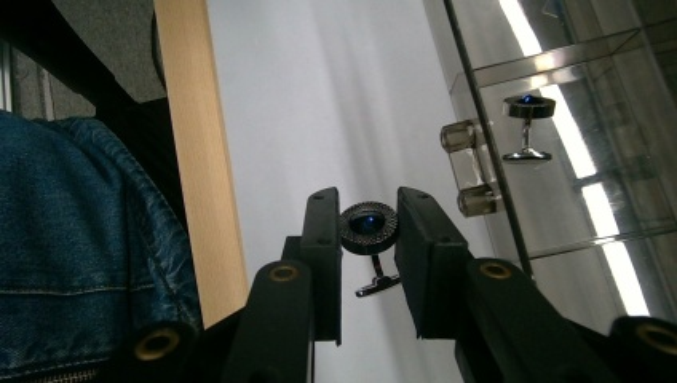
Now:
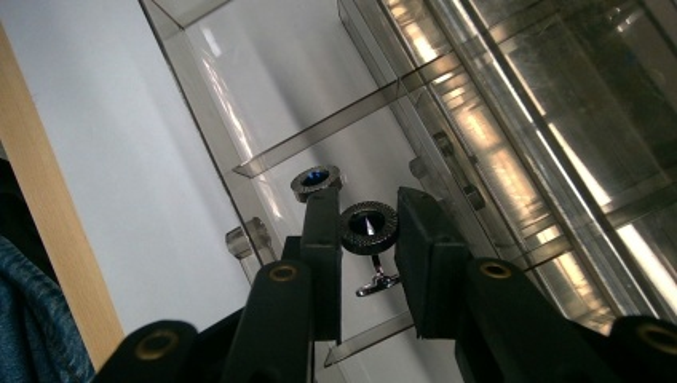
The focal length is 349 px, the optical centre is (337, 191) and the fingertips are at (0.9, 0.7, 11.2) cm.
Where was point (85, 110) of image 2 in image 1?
[257, 32]
